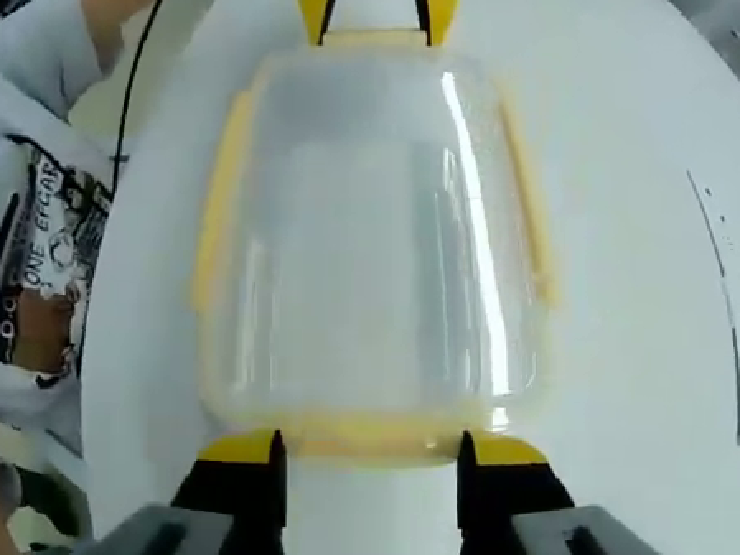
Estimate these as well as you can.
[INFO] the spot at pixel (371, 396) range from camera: 18.2 centimetres
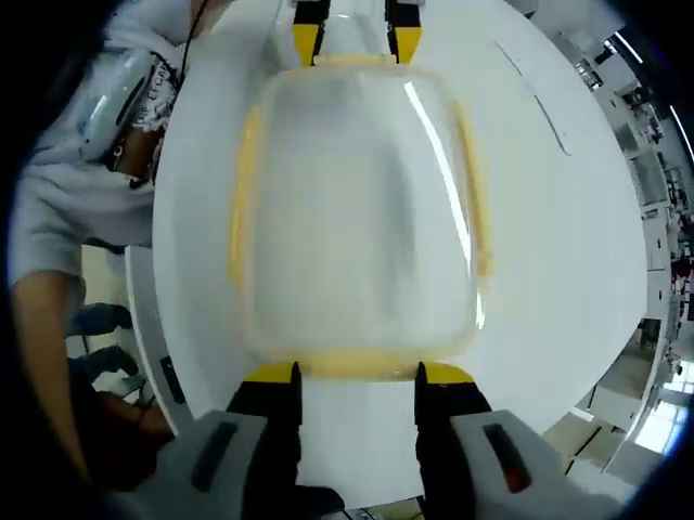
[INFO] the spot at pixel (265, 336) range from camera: 17.3 centimetres
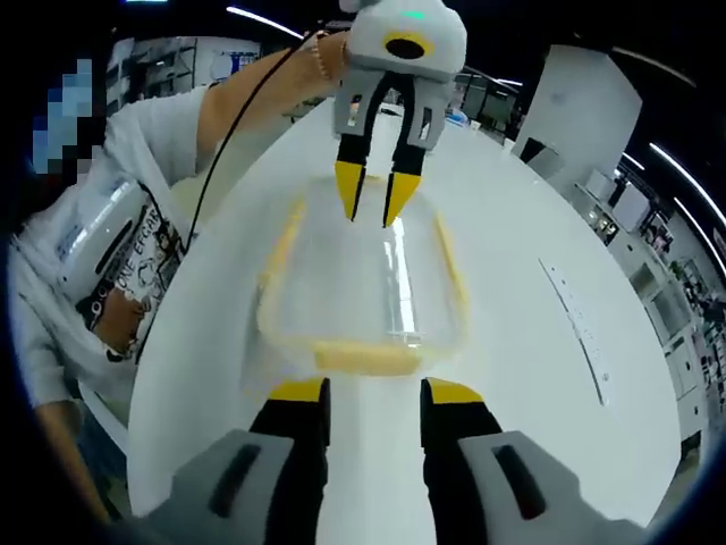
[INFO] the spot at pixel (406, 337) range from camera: 22.4 centimetres
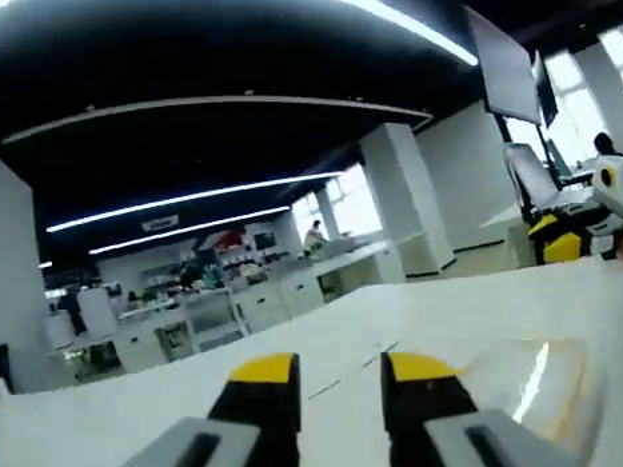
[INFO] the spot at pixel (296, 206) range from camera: 590.4 centimetres
